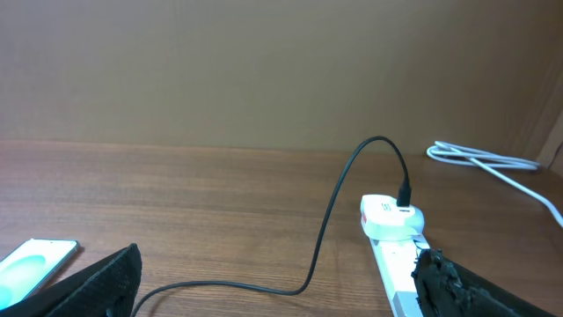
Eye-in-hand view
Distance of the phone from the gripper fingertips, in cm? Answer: 36.7 cm
